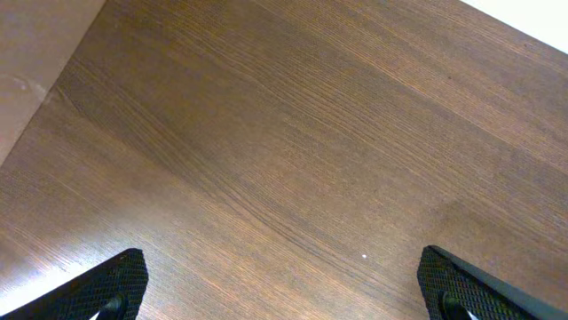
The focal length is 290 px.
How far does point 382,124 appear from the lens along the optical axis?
40.4 centimetres

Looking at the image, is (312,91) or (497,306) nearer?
(497,306)

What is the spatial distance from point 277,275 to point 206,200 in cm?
14.3

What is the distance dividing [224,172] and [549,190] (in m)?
0.446

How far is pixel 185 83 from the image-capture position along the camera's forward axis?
0.425m

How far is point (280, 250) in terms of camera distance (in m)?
0.398

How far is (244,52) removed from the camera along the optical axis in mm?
423

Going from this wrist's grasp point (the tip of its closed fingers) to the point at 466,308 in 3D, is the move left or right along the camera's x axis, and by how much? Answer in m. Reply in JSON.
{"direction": "right", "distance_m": 0.047}

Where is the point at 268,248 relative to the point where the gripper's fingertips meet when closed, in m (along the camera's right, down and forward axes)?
(-0.022, 0.087, 0.303)

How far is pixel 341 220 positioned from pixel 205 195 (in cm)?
19.4

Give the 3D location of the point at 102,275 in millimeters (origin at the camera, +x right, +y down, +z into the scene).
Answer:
(-47, 30, 74)

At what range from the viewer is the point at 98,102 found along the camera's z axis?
0.429 meters

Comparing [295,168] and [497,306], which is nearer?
[497,306]

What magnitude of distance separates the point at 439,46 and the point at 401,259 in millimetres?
303

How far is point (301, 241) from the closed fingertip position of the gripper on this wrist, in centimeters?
31.2

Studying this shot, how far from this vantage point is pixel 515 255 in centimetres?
38.1

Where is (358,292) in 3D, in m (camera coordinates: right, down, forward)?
(0.098, 0.178, 0.388)

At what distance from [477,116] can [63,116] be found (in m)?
0.603

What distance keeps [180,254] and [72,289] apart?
0.367m

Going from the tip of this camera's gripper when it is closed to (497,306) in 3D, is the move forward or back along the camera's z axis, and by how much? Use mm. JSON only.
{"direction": "back", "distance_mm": 33}

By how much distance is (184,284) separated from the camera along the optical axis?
40.0cm

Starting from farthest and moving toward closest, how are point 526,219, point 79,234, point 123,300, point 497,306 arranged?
point 79,234, point 526,219, point 123,300, point 497,306

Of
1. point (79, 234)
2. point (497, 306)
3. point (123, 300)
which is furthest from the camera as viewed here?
point (79, 234)

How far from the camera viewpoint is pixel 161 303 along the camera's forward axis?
0.400m

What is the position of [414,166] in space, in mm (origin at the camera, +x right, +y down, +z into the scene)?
(178, 8, 397)

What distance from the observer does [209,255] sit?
40.2 centimetres
